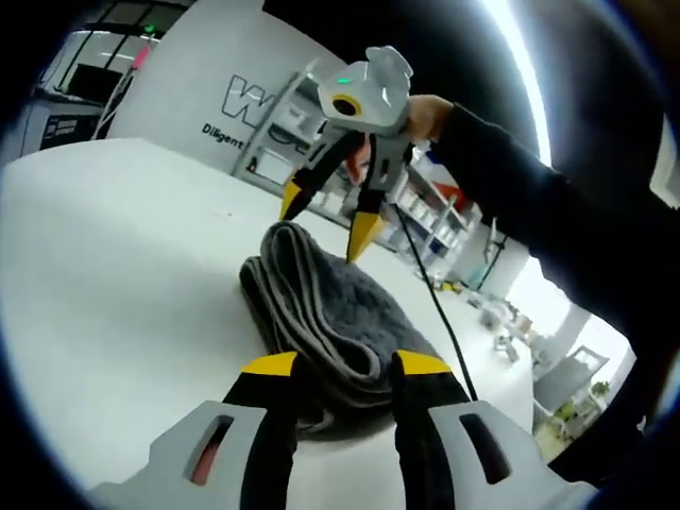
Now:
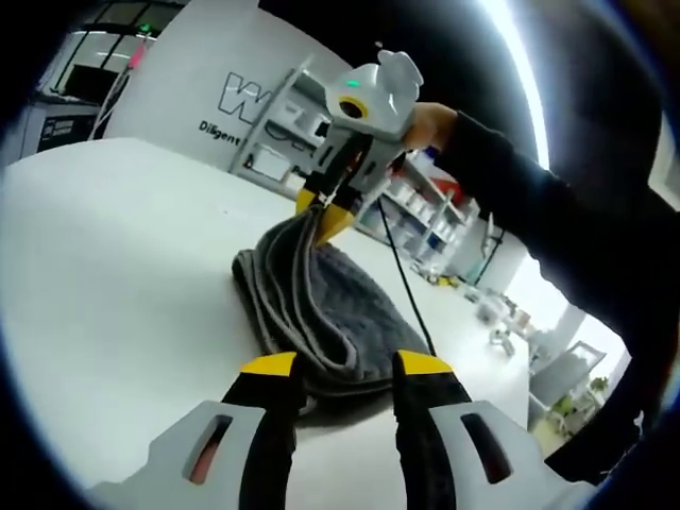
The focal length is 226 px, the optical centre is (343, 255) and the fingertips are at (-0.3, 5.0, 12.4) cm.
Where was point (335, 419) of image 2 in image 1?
[354, 431]
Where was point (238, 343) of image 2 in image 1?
[247, 351]
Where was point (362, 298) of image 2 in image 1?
[375, 306]
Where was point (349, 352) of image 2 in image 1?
[370, 361]
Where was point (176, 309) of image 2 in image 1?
[183, 313]
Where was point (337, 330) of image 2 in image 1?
[354, 342]
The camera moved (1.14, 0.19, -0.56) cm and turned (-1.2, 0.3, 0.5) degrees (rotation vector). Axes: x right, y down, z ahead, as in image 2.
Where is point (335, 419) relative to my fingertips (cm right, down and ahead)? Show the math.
Same point in image 1: (354, 431)
Lens distortion: too large to triangulate
Depth by eye ≈ 13.1 cm
Right of the camera ≈ -0.6 cm
Down from the camera ≈ 11.8 cm
Offset = (right, down, depth) − fingertips = (-0.6, 11.8, 13.1) − (-0.3, 5.0, 12.4) = (-0.3, 6.8, 0.7) cm
If I closed now, would that point be between the fingertips? no
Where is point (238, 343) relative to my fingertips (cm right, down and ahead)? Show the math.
Same point in image 1: (247, 351)
Lens distortion: too large to triangulate
Depth by eye ≈ 15.0 cm
Right of the camera ≈ -8.1 cm
Down from the camera ≈ 6.8 cm
Offset = (right, down, depth) − fingertips = (-8.1, 6.8, 15.0) − (-0.3, 5.0, 12.4) = (-7.8, 1.8, 2.6) cm
If I closed now, would that point be between the fingertips? no
